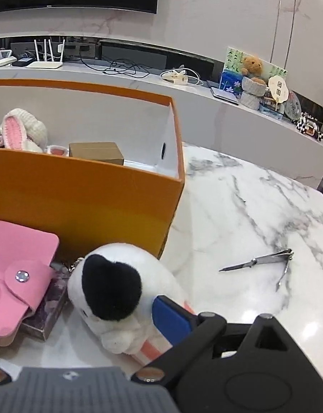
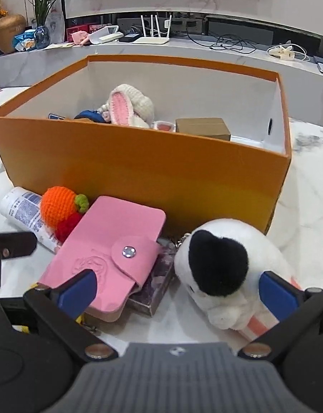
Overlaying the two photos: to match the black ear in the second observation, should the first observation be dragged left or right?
right

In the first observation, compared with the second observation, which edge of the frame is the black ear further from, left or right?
right

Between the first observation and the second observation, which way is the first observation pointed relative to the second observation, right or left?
right

